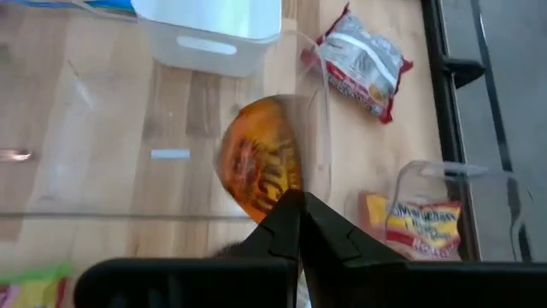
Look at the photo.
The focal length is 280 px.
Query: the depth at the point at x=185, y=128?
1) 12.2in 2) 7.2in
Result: 1
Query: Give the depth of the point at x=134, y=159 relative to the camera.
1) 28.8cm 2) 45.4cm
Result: 1
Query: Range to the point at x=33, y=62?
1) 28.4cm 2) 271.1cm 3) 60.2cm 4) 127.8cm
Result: 1
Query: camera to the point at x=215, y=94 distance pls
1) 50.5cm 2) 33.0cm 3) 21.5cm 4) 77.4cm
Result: 2
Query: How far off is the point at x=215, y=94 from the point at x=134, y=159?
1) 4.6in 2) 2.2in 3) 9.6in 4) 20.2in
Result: 1
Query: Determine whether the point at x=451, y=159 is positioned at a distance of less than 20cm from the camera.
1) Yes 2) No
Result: 2
